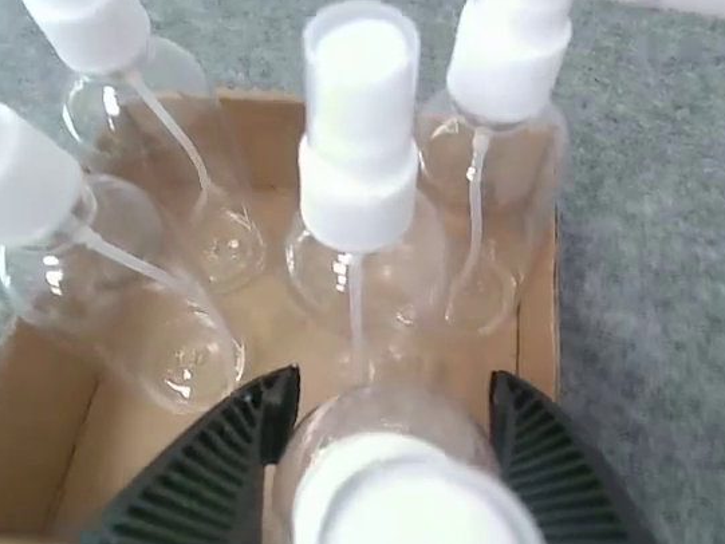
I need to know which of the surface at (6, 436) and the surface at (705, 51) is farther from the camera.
the surface at (705, 51)
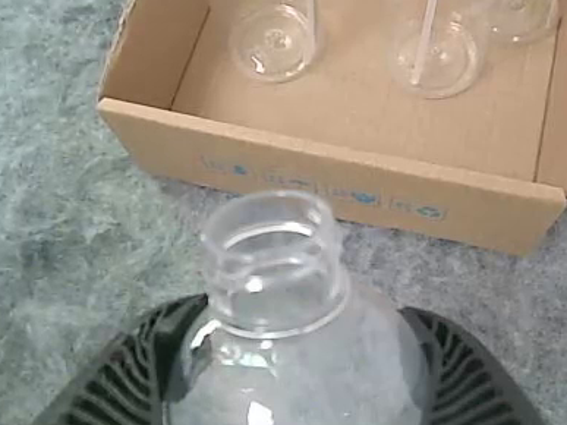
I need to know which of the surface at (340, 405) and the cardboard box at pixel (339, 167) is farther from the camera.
the cardboard box at pixel (339, 167)
